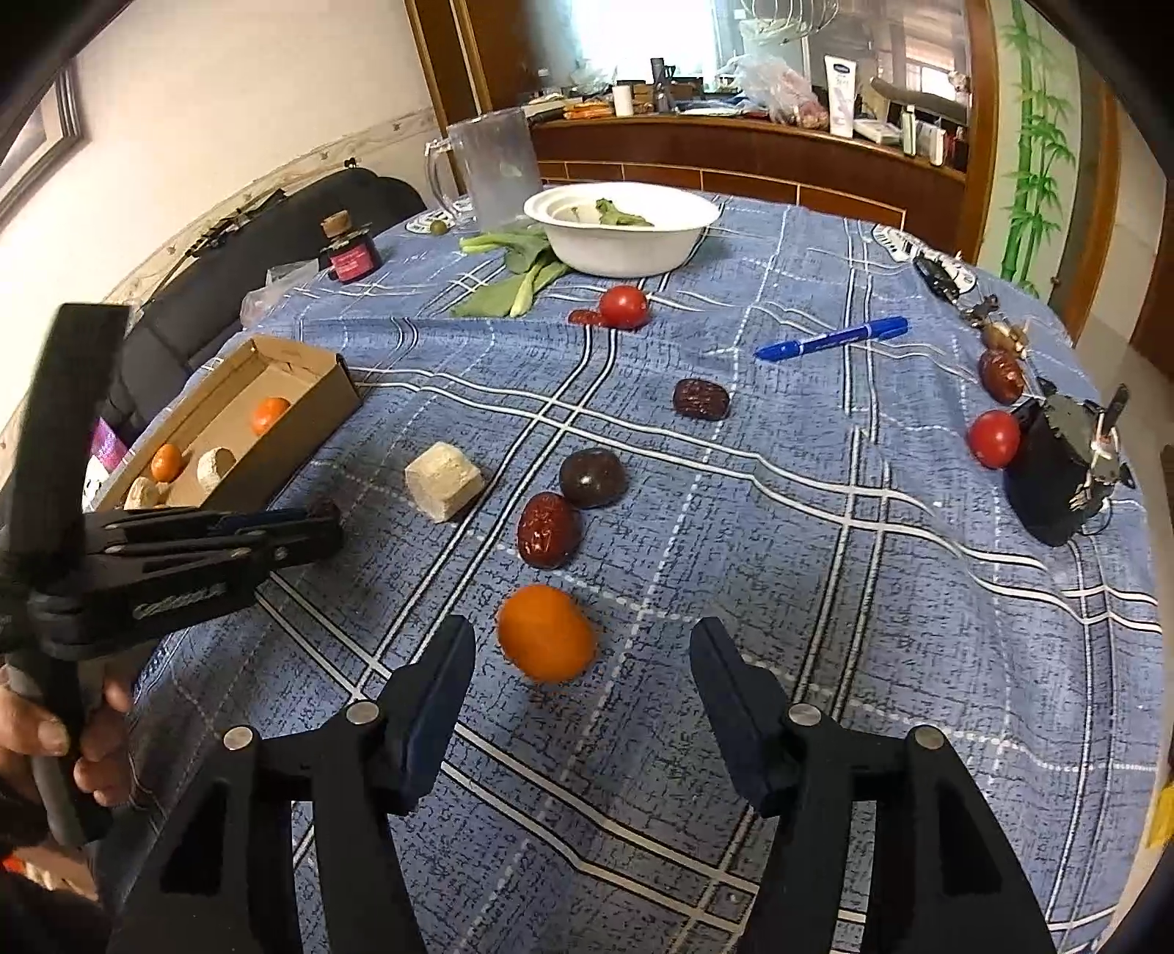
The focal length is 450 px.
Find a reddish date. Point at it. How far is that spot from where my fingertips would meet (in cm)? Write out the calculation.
Where the fingertips would meet: at (584, 630), depth ≈ 12.9 cm
Reddish date: at (548, 528), depth ≈ 16.8 cm
Forward = object depth - fingertip depth = 16.8 - 12.9 = 3.9 cm
Right of the fingertips ≈ -1.3 cm
Down from the fingertips ≈ -2.8 cm
Straight-line distance = sqrt(forward^2 + right^2 + down^2) = sqrt(3.9^2 + (-1.3)^2 + (-2.8)^2) = 5.0 cm
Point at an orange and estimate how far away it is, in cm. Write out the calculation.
Position in the image: (544, 634)
Edge pixels: (515, 592), (573, 677)
Apparent size = sqrt((573 - 515)^2 + (677 - 592)^2) = 103 px
Real size ≈ 3.3 cm
Depth = focal length * real size / apparent size = 450 * 3.3 / 103 = 14.4 cm
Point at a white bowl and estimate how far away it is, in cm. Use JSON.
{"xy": [588, 246], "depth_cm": 28.4}
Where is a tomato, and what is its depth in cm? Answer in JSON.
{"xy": [621, 306], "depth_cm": 25.8}
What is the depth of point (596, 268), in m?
0.30
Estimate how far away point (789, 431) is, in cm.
19.9
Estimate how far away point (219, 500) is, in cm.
19.7
